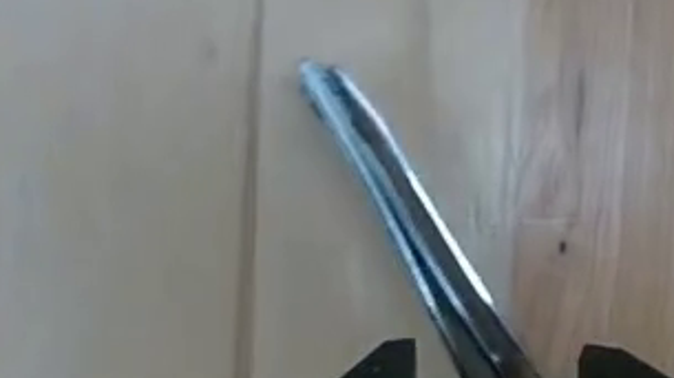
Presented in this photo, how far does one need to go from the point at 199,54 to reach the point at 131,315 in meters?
0.04

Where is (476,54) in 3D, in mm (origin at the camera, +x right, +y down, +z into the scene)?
(24, -22, 120)

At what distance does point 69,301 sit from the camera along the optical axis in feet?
0.40

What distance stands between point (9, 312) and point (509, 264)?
0.08m

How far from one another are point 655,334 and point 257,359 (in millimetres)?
69

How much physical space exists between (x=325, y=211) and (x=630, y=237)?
5.3cm

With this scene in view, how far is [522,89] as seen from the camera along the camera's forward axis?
4.70 inches

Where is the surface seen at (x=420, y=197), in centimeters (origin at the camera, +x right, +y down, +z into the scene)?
(1.4, 0.2, 11.9)

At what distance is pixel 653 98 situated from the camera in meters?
0.12

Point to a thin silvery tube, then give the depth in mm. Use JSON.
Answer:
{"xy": [434, 288], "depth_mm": 117}

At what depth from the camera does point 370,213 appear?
0.396 feet

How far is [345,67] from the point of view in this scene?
0.396ft

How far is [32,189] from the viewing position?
0.12m

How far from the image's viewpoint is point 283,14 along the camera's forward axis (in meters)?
0.12

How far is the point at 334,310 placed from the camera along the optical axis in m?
0.12
